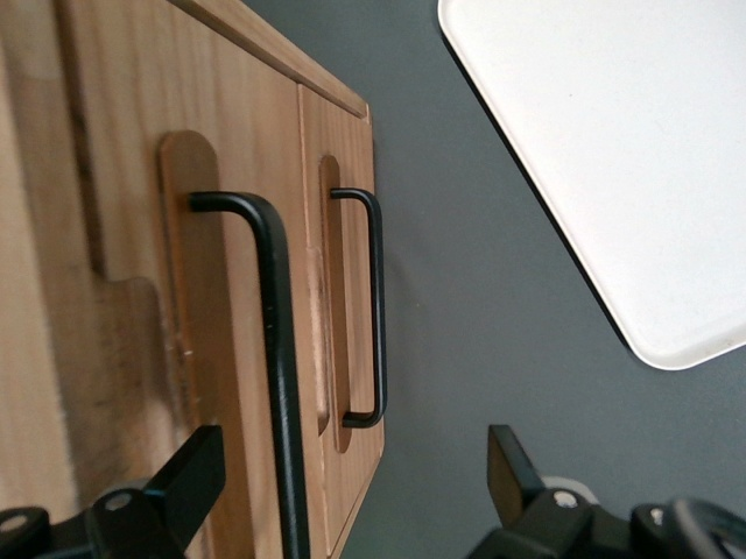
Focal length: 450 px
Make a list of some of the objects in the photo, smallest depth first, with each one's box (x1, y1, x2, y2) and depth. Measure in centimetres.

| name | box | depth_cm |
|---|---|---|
| wooden cabinet | [0, 0, 383, 559] | 13.2 |
| white tray | [438, 0, 746, 369] | 36.0 |

